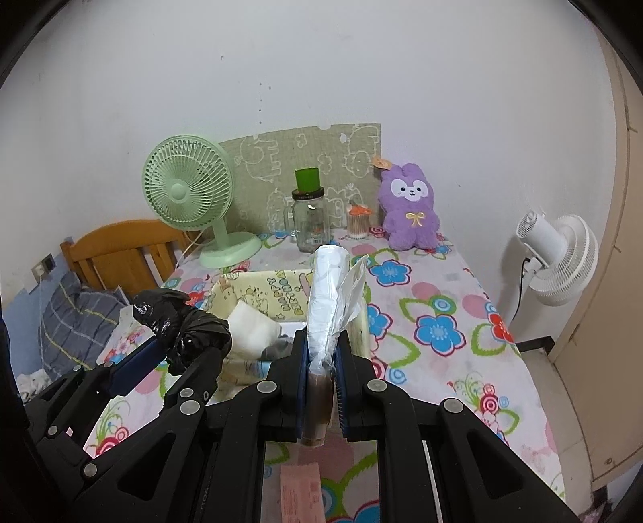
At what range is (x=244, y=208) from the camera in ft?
2.225

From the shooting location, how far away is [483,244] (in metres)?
0.668

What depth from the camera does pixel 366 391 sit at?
75 mm

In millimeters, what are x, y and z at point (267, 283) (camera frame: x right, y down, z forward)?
(-71, 10, 334)

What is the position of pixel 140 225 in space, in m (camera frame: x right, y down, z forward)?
(-0.623, -0.175, 0.683)

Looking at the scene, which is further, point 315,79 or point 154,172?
point 315,79

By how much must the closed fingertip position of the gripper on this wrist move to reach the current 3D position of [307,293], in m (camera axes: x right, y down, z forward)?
(-0.018, -0.013, 0.207)

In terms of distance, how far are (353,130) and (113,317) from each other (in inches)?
41.49

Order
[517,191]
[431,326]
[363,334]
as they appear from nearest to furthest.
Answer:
1. [363,334]
2. [431,326]
3. [517,191]

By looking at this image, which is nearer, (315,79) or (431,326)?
(431,326)

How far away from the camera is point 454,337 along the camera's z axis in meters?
0.318

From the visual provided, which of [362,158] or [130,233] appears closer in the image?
[362,158]

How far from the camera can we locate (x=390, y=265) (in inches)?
19.57

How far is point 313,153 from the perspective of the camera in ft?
1.909

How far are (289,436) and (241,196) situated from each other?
689 mm

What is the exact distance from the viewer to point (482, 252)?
68.3 cm

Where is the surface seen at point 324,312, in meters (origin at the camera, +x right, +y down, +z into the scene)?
(0.002, 0.016, 0.107)

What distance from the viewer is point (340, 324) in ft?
0.348

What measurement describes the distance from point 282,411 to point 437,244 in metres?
0.554

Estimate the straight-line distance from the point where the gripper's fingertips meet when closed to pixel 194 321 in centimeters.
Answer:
8.6

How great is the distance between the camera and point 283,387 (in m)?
0.080

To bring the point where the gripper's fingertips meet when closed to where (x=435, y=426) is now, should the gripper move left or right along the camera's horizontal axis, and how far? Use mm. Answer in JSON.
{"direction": "right", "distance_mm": 35}

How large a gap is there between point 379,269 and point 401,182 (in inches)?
8.88

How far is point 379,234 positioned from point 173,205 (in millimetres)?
498

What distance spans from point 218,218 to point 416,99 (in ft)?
1.853

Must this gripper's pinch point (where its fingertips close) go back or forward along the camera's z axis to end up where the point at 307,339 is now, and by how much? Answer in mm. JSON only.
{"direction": "back", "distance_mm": 20}

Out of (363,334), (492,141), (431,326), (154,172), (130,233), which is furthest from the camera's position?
(130,233)
